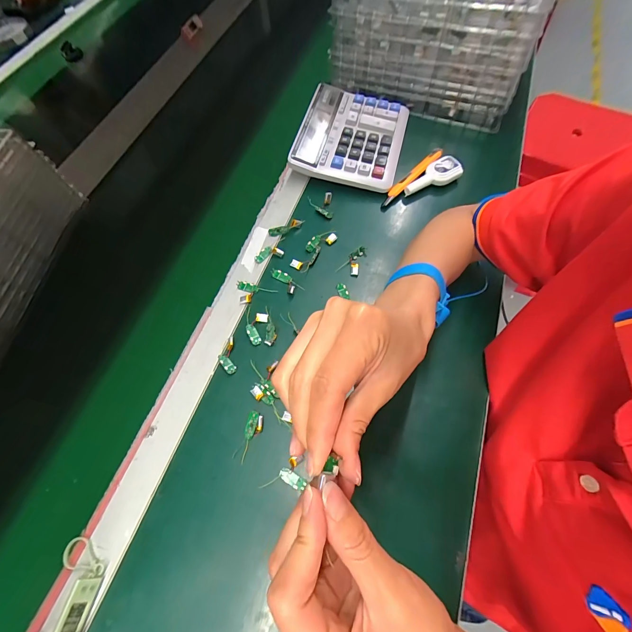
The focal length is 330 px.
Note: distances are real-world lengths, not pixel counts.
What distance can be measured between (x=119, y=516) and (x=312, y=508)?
281 millimetres

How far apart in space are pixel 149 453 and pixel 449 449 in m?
0.317

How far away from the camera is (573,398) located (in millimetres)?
259

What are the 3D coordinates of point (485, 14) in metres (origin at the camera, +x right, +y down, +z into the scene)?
(0.223, -0.396, 0.429)

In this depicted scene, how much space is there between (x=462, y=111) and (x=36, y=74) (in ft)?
3.412

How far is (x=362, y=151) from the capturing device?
48.5cm

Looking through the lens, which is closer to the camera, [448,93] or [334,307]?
[334,307]

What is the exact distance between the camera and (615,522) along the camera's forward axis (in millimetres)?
223

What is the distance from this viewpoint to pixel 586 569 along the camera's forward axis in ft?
0.746

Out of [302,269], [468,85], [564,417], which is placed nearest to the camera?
[564,417]

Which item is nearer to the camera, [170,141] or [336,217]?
[336,217]

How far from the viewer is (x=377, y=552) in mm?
155

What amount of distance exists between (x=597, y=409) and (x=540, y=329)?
0.236 ft

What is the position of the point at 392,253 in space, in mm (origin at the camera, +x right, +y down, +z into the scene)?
(103, -85, 440)

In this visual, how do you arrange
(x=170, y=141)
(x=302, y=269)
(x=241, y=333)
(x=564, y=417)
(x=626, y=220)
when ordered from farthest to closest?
(x=170, y=141) → (x=302, y=269) → (x=241, y=333) → (x=564, y=417) → (x=626, y=220)

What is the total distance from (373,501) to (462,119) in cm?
57.7

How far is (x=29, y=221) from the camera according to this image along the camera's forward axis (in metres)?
0.436

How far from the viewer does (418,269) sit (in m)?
0.278

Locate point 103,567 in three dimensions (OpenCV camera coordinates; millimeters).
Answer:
(-200, 236, 306)

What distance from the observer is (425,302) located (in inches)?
9.64

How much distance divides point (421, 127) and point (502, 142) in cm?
13.8

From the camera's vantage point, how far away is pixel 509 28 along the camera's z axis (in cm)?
43.0

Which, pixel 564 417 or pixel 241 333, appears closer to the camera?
pixel 564 417
